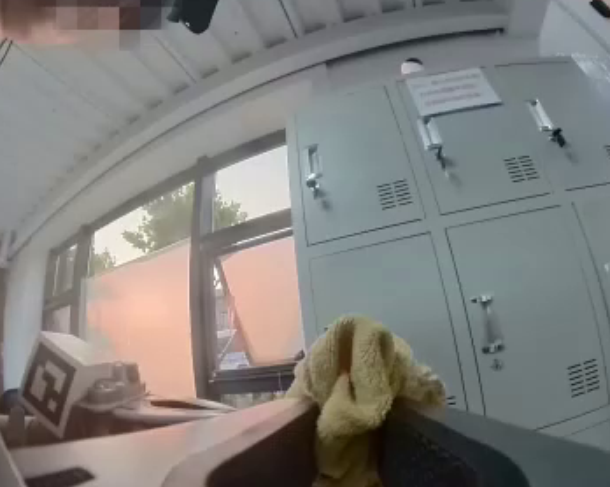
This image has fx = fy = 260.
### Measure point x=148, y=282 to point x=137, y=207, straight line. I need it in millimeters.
I get 764 mm.

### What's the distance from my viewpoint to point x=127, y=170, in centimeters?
It's roughly 197.1 cm from the lens.

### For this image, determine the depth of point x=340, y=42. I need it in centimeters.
It's 134.6 cm away.

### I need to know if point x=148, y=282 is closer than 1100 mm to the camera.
Nope.

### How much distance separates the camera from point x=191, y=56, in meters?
It's about 1.481 m away.

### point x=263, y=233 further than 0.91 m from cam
Yep.

